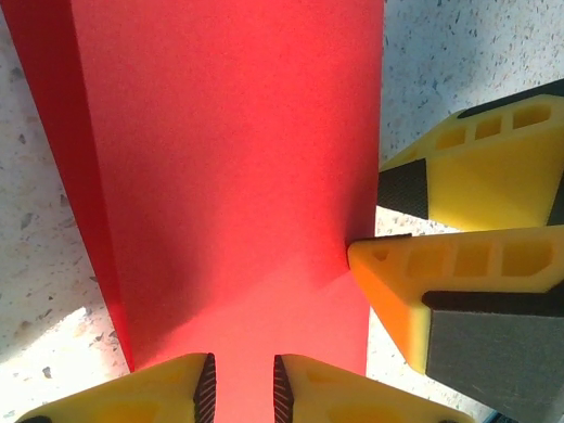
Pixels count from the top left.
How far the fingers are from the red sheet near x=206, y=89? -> 62 mm.
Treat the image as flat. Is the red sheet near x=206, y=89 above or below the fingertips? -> Above.
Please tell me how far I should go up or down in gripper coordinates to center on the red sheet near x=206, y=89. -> 57 mm up.
